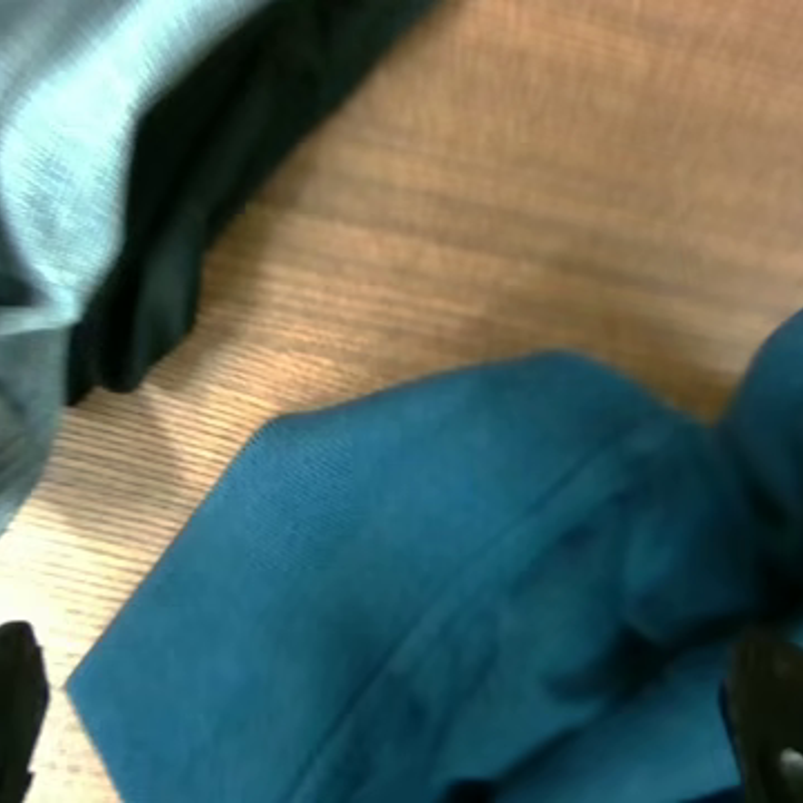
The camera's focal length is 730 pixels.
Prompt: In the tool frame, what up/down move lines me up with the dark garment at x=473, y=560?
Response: It's 4.8 cm down in the gripper's frame.

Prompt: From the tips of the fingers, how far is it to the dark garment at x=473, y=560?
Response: Something like 9.7 cm.

